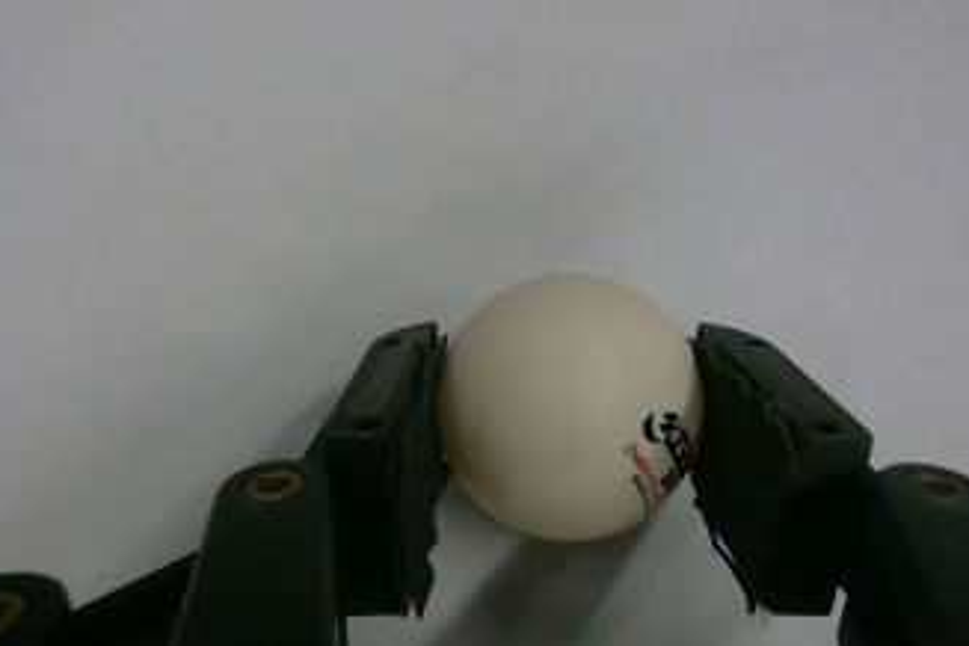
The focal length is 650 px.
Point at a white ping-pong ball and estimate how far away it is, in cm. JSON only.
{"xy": [567, 407], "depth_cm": 7.1}
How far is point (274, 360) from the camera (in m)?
0.12
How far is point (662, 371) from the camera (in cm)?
7.7
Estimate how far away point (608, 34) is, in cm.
15.9
